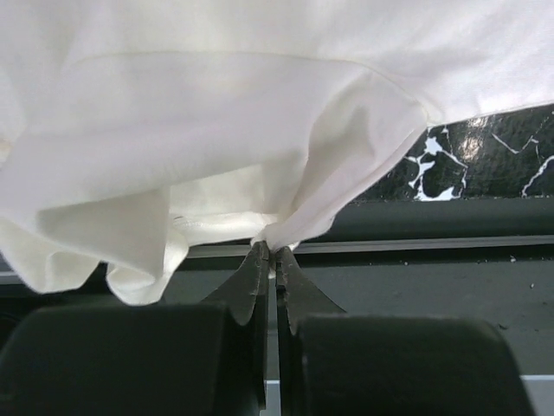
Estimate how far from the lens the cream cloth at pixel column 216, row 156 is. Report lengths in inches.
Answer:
about 5.4 in
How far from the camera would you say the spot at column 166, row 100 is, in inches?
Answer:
about 5.3 in
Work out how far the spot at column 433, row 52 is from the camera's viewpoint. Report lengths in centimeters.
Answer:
about 12.7 cm
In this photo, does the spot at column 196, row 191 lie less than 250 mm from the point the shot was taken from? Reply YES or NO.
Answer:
YES
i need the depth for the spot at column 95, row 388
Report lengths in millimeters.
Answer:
about 30 mm
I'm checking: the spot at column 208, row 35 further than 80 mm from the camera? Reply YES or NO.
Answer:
YES
